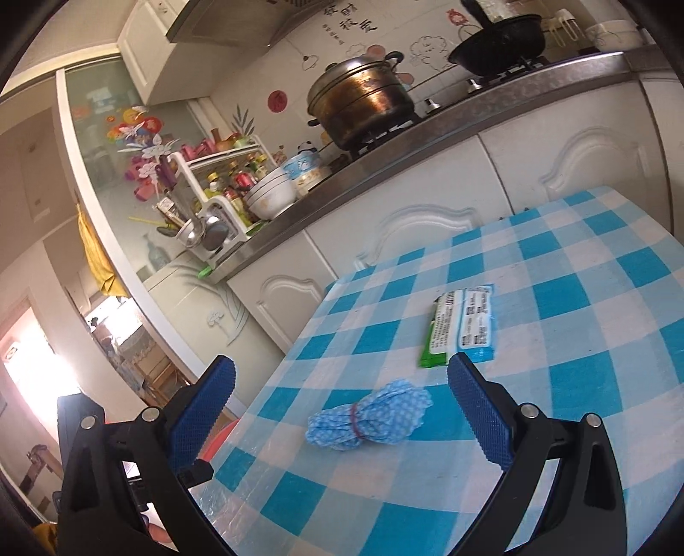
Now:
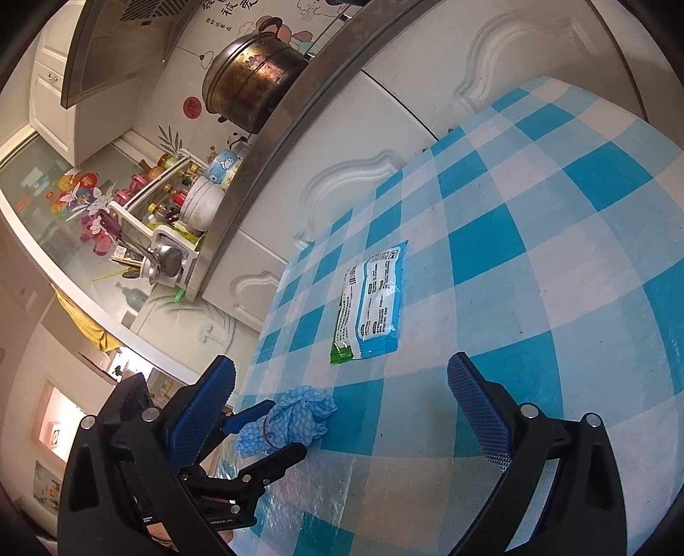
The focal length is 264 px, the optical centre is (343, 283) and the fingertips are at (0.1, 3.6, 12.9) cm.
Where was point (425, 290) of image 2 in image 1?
[516, 320]
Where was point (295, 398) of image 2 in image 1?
[397, 389]
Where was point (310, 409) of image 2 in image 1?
[419, 399]
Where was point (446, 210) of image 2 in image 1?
[528, 268]
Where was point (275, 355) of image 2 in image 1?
[329, 355]
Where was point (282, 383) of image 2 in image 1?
[344, 381]
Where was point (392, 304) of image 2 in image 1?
[489, 326]
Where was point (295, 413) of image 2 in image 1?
[400, 403]
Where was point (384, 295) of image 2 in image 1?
[483, 317]
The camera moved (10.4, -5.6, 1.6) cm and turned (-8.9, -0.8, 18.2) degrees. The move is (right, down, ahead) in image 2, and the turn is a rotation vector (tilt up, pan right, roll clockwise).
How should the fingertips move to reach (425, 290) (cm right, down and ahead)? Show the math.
Match in image 1: (516, 320)
Lens distortion: too large to triangulate
Estimated depth ≈ 19.2 cm
Right of the camera ≈ 6.1 cm
Down from the camera ≈ 0.6 cm
From the fingertips = (right, down, depth) - fingertips = (6.1, 0.6, 19.2) - (0.1, 3.6, 12.9) = (6.0, -3.0, 6.3) cm
Between the fingers? no
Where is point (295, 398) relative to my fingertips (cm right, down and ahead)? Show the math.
Match in image 1: (397, 389)
Lens distortion: too large to triangulate
Estimated depth ≈ 19.2 cm
Right of the camera ≈ -3.9 cm
Down from the camera ≈ 9.1 cm
From the fingertips = (right, down, depth) - fingertips = (-3.9, 9.1, 19.2) - (0.1, 3.6, 12.9) = (-4.0, 5.5, 6.3) cm
Between the fingers? no
